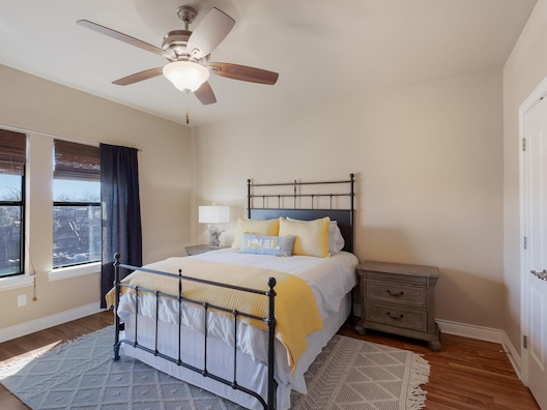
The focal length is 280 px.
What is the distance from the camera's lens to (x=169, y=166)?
4495mm

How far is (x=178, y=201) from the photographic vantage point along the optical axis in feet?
15.4

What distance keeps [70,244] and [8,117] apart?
1505 millimetres

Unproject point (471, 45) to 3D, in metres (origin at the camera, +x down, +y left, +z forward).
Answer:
(-1.39, -1.71, 2.55)

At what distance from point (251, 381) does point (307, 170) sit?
271 centimetres

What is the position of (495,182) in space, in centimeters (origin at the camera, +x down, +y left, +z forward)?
(-22, -220, 292)

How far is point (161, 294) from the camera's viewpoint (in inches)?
82.5

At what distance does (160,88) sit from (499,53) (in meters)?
3.48

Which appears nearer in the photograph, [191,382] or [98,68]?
[191,382]

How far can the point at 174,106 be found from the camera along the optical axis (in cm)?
391

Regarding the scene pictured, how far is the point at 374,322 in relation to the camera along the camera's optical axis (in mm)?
2951

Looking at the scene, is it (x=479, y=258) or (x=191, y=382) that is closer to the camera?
(x=191, y=382)

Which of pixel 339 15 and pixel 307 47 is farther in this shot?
pixel 307 47

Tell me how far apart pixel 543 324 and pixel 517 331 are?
61cm

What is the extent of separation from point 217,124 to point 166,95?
1.23m

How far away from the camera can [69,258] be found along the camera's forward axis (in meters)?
3.30

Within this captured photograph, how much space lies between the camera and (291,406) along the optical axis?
1.89 metres

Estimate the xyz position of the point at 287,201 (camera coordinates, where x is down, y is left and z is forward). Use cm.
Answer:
(-5, -19, 405)

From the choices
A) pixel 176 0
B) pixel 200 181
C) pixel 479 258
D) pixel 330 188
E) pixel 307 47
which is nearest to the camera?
pixel 176 0

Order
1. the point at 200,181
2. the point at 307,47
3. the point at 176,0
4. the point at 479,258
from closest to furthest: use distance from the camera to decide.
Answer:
1. the point at 176,0
2. the point at 307,47
3. the point at 479,258
4. the point at 200,181

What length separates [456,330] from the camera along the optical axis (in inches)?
121

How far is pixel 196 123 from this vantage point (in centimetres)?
473

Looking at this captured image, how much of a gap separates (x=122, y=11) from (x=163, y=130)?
2.49 m
